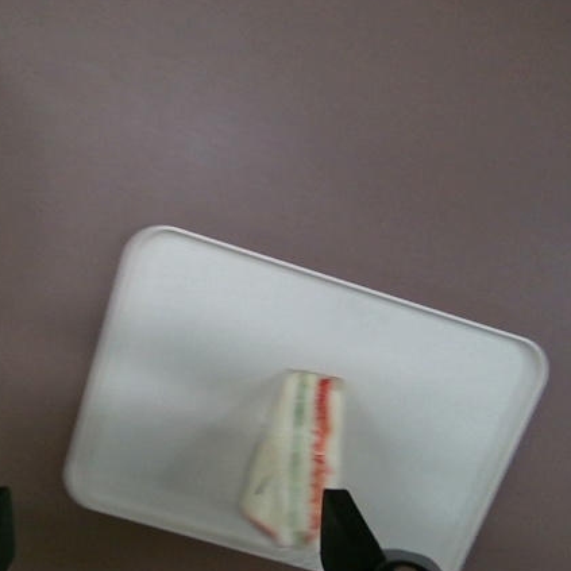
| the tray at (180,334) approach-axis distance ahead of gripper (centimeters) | 29.0 |
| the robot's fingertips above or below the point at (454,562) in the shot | above |
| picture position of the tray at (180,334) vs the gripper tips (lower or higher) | higher |
